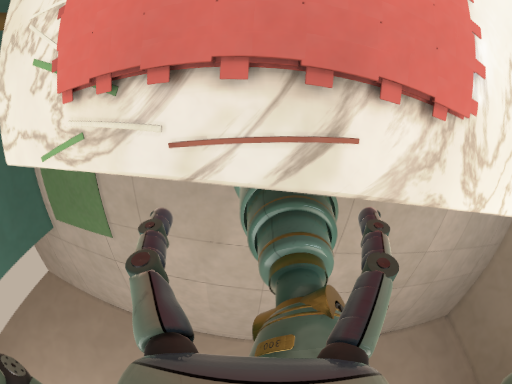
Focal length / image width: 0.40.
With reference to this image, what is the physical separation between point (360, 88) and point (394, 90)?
0.045 metres

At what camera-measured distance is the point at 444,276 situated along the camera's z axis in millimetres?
1401

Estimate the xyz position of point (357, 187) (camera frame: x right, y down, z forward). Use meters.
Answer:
(0.148, -0.007, 0.273)

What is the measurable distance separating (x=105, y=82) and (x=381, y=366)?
3045 mm

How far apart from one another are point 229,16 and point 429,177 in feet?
1.218

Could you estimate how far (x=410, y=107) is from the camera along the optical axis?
21.4 cm

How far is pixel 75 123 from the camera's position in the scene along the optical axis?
0.812 ft

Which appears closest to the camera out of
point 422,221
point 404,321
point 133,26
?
point 133,26

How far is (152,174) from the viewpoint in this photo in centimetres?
28.5

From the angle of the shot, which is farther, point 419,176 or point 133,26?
point 419,176

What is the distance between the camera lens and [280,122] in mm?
243

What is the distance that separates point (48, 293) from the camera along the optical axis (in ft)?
5.399

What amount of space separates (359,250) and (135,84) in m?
1.464

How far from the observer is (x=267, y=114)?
0.240m

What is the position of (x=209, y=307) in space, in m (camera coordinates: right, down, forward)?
(-0.428, 1.063, 1.644)

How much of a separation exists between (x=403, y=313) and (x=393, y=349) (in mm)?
561

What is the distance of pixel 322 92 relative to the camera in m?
0.222

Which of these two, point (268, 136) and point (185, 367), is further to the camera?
point (268, 136)

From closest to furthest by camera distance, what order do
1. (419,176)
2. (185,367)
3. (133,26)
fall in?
(185,367) → (133,26) → (419,176)

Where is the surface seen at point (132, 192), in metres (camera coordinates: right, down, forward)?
(-0.804, 0.003, 1.165)

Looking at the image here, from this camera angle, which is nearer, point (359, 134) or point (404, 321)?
point (359, 134)

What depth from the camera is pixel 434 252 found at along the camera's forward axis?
4.105 ft

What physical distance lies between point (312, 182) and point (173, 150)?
199 mm
